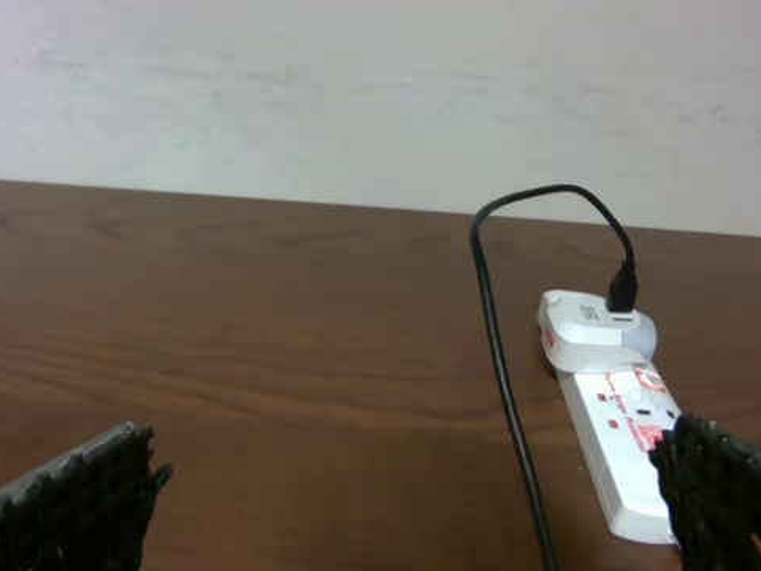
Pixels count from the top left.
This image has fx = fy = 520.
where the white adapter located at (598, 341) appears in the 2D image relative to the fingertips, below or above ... Above
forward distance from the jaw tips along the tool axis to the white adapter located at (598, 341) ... 8 inches
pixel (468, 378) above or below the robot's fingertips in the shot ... Above
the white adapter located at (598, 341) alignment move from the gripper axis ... Right by 5 inches; down by 4 inches
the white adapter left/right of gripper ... Right
